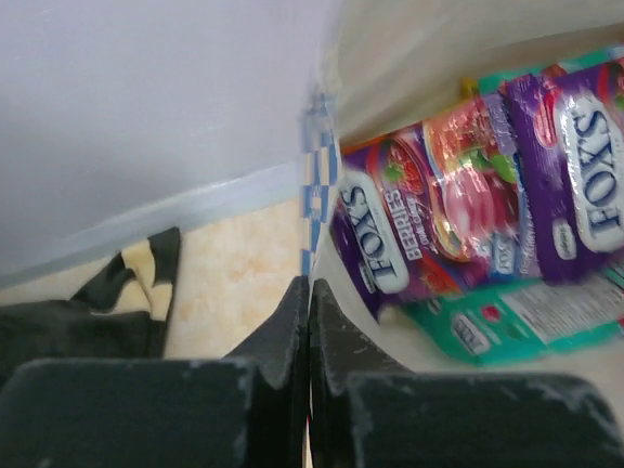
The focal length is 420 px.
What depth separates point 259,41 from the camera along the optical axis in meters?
0.324

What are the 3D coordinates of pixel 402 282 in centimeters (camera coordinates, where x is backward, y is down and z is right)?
(-31.6, 3.6, 6.7)

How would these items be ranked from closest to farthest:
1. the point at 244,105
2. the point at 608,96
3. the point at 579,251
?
the point at 608,96
the point at 579,251
the point at 244,105

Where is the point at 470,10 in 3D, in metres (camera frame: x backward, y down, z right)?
(-0.254, -0.135, 0.096)

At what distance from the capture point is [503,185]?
0.900 feet

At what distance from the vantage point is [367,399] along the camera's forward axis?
0.032 meters

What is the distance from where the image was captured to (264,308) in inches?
15.82

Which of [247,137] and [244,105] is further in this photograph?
[247,137]

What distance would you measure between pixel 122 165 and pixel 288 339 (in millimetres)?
376

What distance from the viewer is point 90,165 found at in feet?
1.308

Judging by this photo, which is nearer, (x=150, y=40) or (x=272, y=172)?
(x=150, y=40)

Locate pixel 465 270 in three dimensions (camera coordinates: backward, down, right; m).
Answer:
(-0.298, 0.026, 0.108)

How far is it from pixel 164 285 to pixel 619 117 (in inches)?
15.48

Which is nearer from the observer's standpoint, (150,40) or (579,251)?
(579,251)

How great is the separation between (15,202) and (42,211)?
0.090 ft

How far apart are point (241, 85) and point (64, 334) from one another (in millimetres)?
251

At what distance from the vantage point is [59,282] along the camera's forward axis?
1.546 ft

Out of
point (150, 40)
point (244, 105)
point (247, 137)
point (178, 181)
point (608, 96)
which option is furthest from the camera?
point (178, 181)

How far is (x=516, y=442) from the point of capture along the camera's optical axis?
3.0 centimetres

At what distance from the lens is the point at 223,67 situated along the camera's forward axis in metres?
0.337

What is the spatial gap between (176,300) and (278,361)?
37.6cm

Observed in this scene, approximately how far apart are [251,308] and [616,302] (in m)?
0.292

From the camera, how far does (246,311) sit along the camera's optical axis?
15.94 inches
